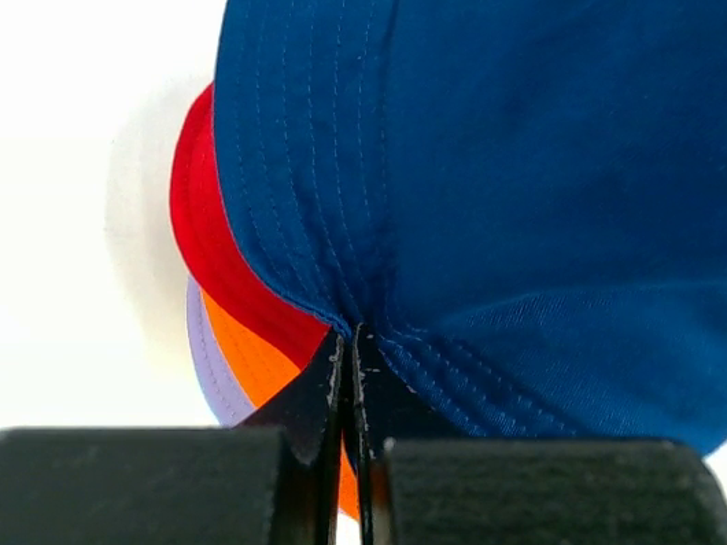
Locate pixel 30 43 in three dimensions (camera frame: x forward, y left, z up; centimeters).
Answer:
(27.2, 17.3, 11.9)

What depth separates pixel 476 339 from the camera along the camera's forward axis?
14.0 cm

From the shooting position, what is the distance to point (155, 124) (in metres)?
0.298

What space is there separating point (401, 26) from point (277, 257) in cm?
7.3

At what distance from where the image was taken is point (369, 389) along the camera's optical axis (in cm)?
9.8

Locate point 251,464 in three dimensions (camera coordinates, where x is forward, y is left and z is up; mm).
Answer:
(34, 7, -12)

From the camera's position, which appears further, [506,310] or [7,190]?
[7,190]

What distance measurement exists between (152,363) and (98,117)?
134mm

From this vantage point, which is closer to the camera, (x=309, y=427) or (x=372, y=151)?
(x=309, y=427)

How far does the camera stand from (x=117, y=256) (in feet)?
0.867

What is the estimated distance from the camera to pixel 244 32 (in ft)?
0.508

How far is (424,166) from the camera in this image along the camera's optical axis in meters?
0.147

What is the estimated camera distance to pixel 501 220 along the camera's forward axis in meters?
0.144

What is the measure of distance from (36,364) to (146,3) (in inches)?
8.68

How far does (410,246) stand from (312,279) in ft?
0.093

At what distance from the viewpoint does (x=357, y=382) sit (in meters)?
0.104

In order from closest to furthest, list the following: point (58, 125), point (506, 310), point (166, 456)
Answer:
point (166, 456) → point (506, 310) → point (58, 125)

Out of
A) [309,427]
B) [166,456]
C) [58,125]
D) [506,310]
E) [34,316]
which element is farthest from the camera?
[58,125]

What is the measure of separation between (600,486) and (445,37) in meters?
0.140

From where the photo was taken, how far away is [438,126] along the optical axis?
0.147 metres

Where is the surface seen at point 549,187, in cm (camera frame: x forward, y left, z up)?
(14.4, -4.9, 2.3)

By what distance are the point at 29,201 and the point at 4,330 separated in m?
0.063

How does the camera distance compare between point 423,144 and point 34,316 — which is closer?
point 423,144
